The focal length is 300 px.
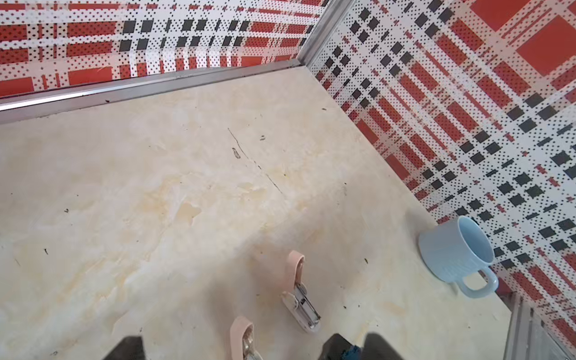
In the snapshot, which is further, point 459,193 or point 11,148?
point 459,193

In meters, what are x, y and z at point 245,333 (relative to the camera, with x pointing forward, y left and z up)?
(0.319, 0.046, -0.151)

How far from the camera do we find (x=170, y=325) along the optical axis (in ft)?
1.08

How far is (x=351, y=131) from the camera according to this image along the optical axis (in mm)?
763

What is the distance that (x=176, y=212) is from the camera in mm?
402

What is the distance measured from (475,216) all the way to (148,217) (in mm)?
725

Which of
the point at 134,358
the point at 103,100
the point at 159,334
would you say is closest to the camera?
the point at 134,358

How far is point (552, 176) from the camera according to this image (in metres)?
0.67

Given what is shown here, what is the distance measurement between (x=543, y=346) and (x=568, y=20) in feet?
1.95

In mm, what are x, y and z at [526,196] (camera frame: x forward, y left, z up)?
(701, -486, -32)

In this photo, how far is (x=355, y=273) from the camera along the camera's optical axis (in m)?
0.53

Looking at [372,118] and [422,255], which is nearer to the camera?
[422,255]

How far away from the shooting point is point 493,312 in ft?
2.23

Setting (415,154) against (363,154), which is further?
(415,154)

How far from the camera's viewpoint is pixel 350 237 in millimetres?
566

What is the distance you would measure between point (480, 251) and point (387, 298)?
0.731 ft

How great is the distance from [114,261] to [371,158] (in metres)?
0.58

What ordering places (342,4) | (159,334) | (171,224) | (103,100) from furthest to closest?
(342,4)
(103,100)
(171,224)
(159,334)

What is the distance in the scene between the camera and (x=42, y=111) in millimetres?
374

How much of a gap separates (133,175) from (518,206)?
76.6cm

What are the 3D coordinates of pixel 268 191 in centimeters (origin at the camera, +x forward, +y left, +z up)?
(51.5, 3.6, -1.7)

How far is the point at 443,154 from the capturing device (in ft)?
2.51

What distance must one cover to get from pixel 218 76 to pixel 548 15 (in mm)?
596
